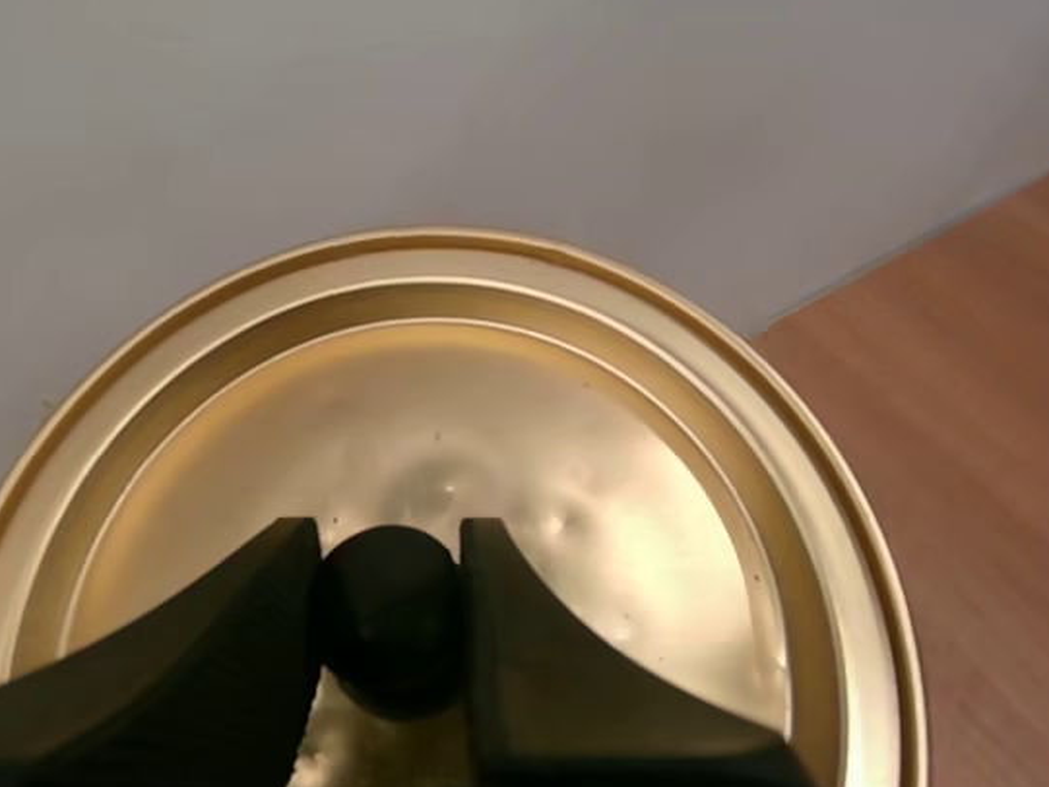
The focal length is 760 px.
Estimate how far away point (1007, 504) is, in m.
0.37
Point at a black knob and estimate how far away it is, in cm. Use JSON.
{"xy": [386, 596], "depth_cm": 11.3}
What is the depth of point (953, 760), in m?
0.30
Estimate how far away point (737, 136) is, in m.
0.28
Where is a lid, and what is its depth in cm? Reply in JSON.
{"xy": [429, 380], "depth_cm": 15.8}
